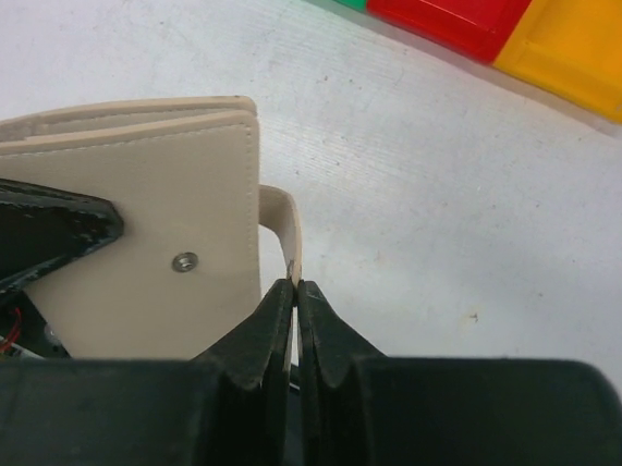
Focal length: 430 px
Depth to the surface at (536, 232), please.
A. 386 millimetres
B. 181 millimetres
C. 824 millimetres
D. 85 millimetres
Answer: A
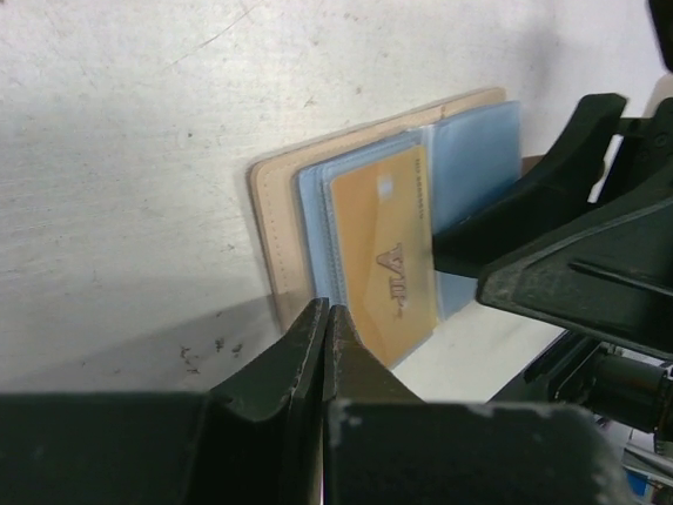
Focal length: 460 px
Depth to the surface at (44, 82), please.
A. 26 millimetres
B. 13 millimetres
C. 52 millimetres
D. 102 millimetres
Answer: D
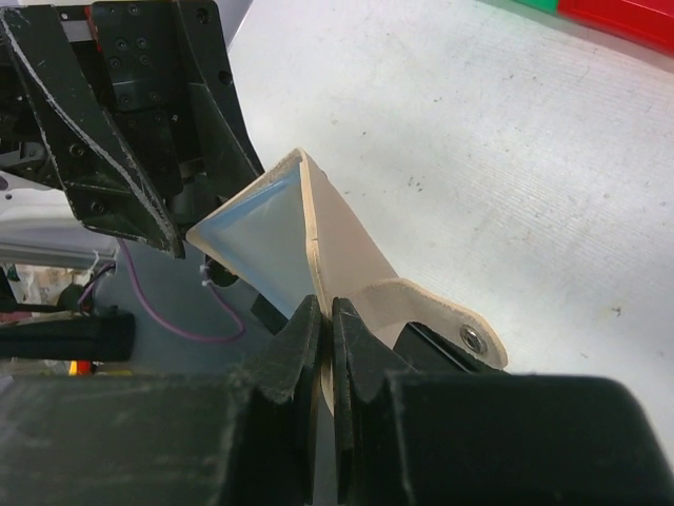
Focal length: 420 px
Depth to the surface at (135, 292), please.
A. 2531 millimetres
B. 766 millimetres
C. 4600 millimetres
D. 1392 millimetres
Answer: B
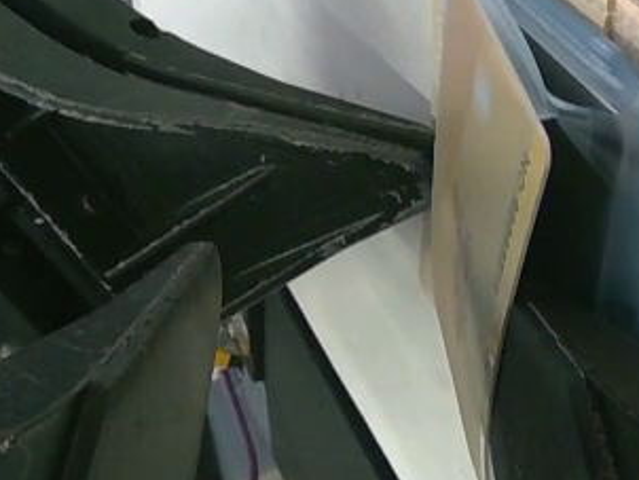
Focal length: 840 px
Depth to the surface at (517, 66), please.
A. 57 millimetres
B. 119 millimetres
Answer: B
